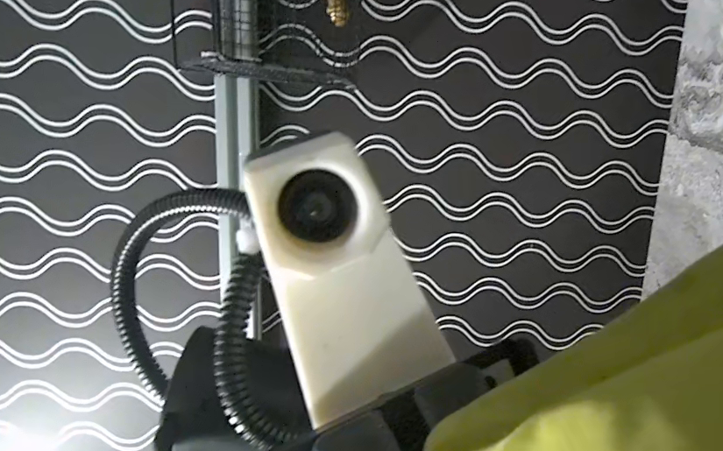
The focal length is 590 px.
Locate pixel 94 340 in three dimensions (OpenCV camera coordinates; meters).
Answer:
(-0.247, 0.110, 0.638)

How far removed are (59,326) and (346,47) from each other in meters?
0.37

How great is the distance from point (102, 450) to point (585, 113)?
58.3 centimetres

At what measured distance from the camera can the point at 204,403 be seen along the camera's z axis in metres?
0.24

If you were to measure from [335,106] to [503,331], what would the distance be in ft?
0.88

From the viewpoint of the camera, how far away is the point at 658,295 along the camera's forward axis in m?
0.14

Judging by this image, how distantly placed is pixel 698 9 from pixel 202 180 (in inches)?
18.11

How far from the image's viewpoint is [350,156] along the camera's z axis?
167 millimetres

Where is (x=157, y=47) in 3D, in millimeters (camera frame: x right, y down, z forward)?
(-166, -139, 600)

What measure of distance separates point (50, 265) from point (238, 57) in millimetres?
257

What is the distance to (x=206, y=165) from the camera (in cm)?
60.8

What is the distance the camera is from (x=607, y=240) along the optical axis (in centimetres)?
58.3

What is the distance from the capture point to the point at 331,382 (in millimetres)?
175

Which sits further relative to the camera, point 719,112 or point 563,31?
point 563,31

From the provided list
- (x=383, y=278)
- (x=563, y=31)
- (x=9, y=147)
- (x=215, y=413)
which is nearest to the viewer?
(x=383, y=278)

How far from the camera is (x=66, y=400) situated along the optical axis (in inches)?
25.53

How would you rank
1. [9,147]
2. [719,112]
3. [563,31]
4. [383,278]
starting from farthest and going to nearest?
[9,147], [563,31], [719,112], [383,278]

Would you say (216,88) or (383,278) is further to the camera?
(216,88)

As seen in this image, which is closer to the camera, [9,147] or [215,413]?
[215,413]

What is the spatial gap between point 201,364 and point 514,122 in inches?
16.45

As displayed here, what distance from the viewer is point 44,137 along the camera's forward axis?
0.62 meters

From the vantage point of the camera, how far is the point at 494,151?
584 millimetres

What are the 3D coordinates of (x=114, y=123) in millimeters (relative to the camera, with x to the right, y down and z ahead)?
(-207, -78, 611)
